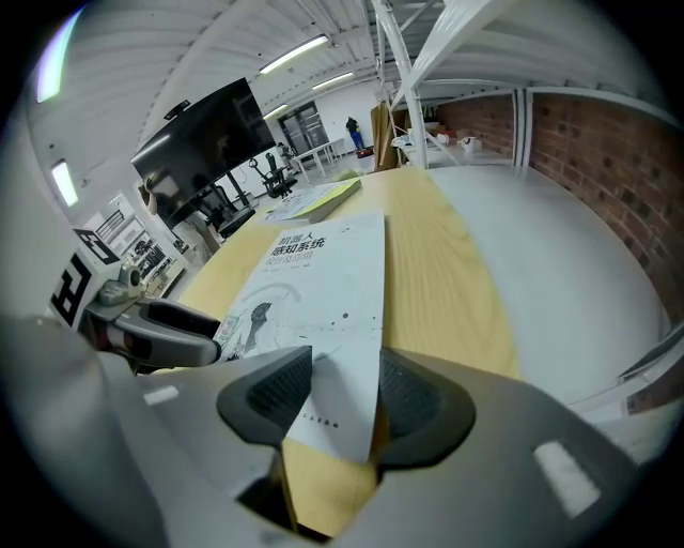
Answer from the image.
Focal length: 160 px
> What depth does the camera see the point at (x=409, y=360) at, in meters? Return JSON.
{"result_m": 0.078}
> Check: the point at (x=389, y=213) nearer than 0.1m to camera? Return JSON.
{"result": false}
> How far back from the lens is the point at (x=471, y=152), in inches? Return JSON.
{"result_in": 27.7}
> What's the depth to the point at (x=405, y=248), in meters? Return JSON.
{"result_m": 0.159}
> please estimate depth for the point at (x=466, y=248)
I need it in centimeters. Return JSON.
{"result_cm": 13.2}
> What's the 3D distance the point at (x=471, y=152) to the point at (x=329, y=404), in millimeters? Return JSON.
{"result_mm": 1265}
